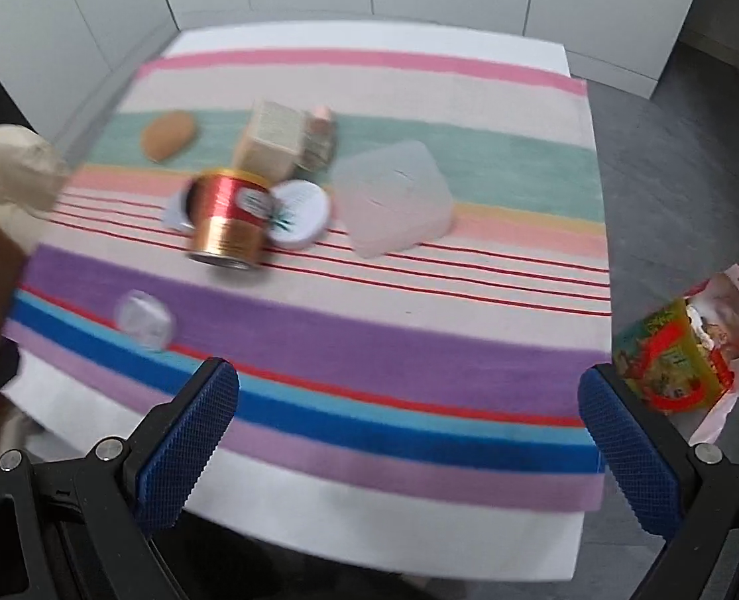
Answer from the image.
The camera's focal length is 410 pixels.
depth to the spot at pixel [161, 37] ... 123.6 centimetres
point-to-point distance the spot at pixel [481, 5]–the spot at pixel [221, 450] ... 118.1 centimetres
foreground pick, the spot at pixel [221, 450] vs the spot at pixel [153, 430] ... the spot at pixel [153, 430]
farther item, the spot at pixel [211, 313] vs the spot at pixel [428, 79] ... the spot at pixel [428, 79]
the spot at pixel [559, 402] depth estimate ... 24.6 centimetres
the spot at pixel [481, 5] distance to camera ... 88.4 centimetres
